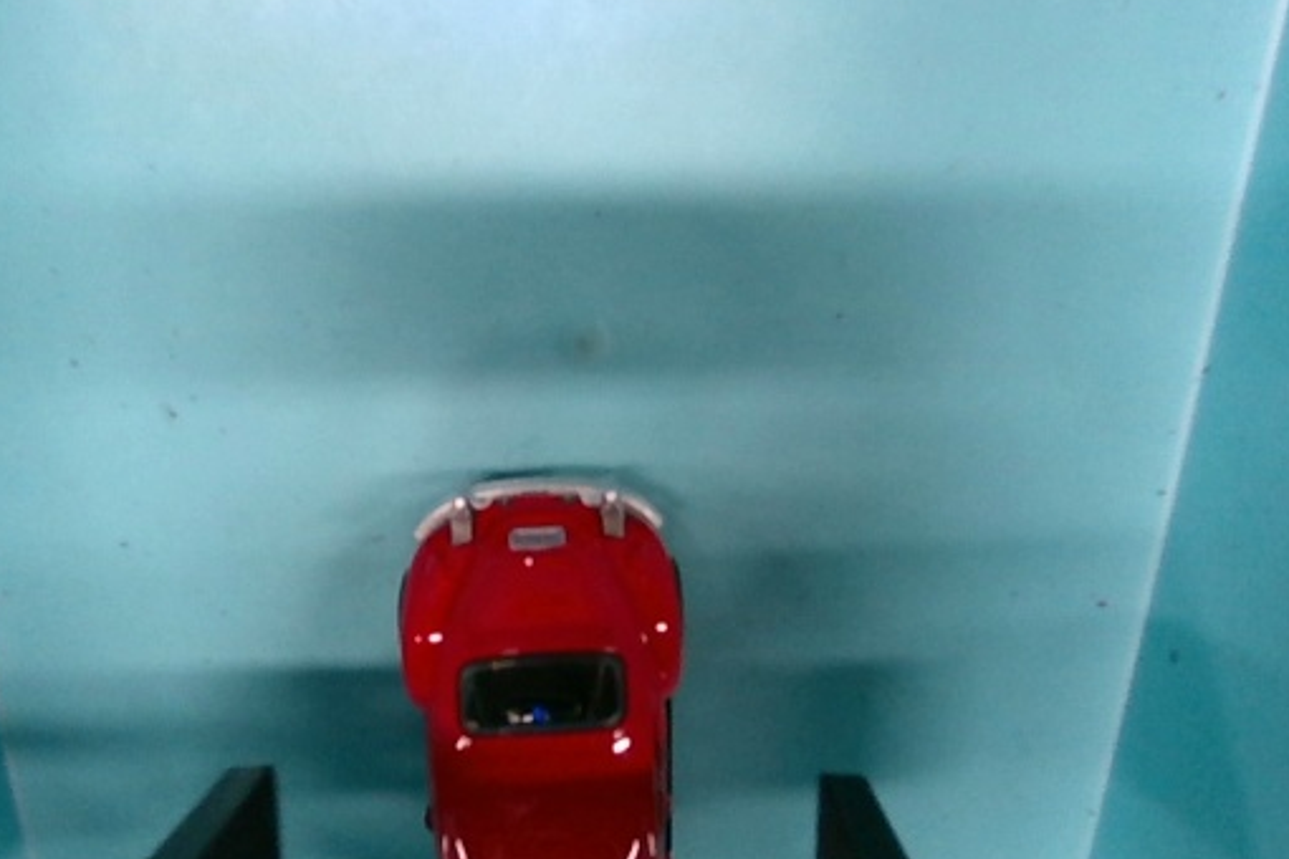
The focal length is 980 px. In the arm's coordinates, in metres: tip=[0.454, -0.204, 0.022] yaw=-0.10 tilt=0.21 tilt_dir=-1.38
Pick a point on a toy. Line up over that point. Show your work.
Toy: at (544, 771)
Going straight down, the gripper lands at: (556, 804)
Offset right in the image ≈ -0.002 m
Offset up in the image ≈ 0.020 m
Image right, in the arm's axes = (cos(yaw), sin(yaw)) = (cos(-0.10), sin(-0.10)) = (0.995, -0.100)
Image up, in the arm's axes = (-sin(yaw), cos(yaw)) = (0.100, 0.995)
Move = offset right · image right + offset up · image up = -0.002 · (0.995, -0.100) + 0.020 · (0.100, 0.995) = (0.000, 0.020) m
New position = tip + move = (0.454, -0.204) + (0.000, 0.020) = (0.454, -0.184) m
Length of the move = √(0.000² + 0.020²) = 0.02000 m
Already lined up (within 0.02 m)? 0.02000 ≥ 0.02, so no
